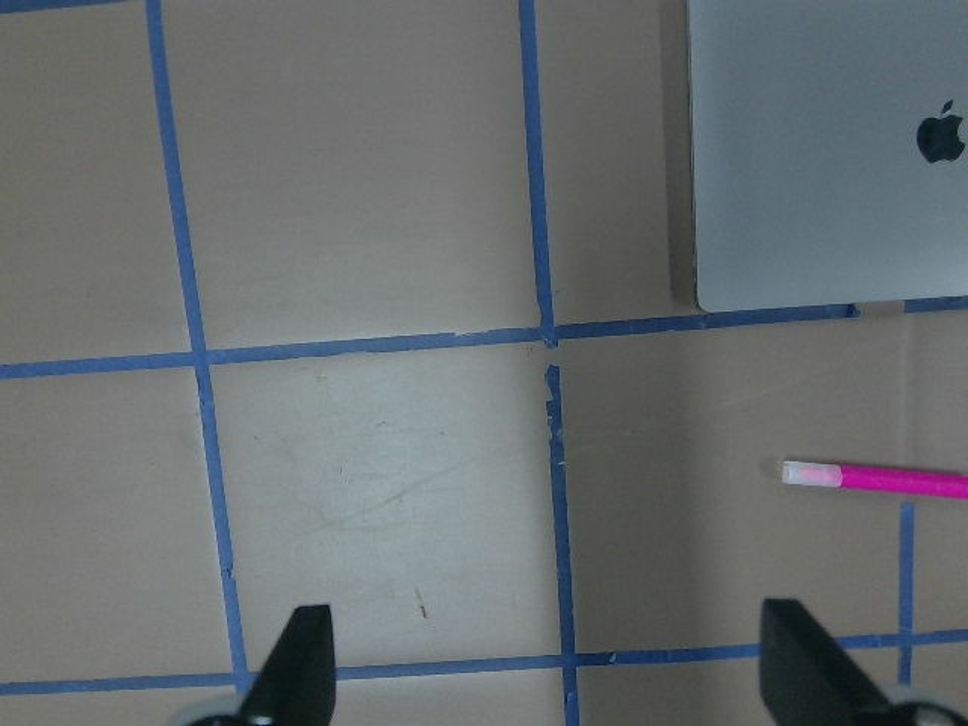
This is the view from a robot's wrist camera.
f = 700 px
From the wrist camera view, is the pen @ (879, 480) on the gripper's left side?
no

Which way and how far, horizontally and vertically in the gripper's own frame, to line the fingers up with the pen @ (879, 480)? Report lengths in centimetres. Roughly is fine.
right 25 cm / down 6 cm

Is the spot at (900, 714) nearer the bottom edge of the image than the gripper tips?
yes

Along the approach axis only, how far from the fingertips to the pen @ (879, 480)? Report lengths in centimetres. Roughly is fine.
31 cm

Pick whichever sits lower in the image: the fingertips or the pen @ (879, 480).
the fingertips

